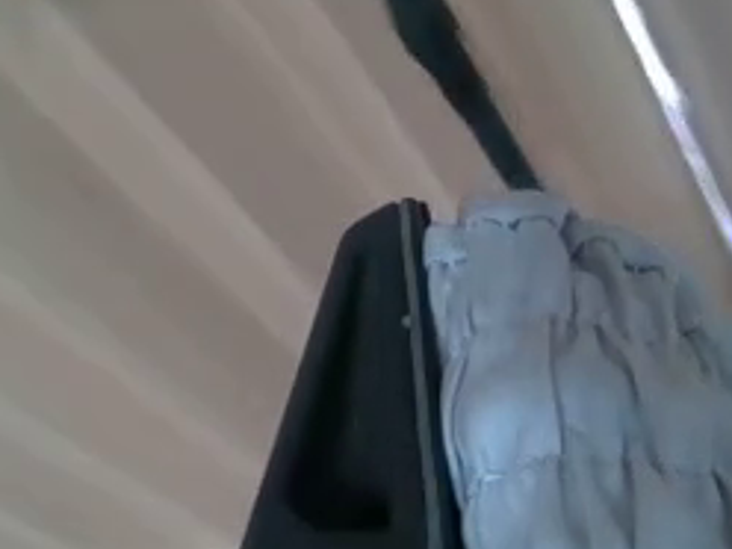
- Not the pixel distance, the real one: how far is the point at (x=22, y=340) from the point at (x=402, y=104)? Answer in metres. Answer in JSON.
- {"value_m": 0.516}
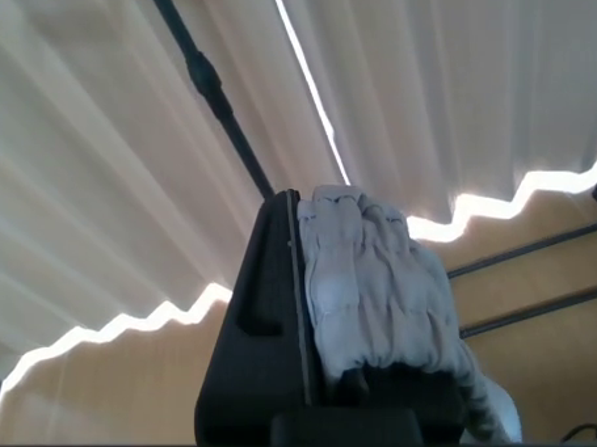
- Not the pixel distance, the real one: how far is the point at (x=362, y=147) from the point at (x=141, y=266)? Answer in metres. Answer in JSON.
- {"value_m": 0.722}
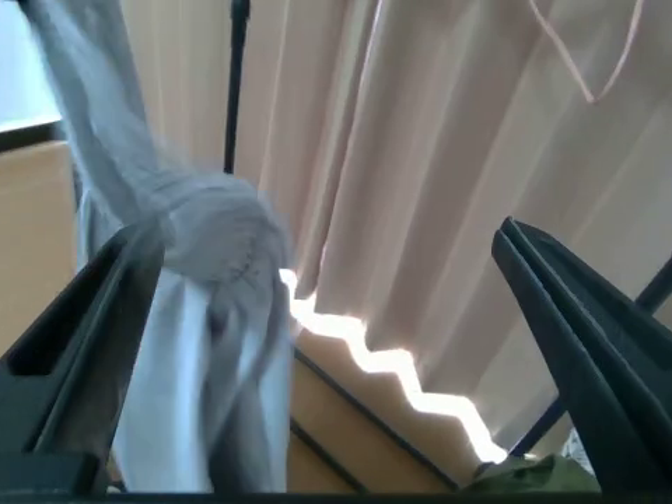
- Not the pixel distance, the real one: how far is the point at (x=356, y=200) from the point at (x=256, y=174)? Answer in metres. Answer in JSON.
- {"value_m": 0.315}
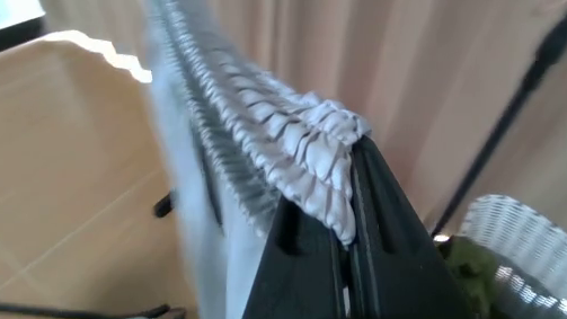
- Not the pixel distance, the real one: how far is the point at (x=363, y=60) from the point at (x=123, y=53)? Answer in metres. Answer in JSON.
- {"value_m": 1.036}
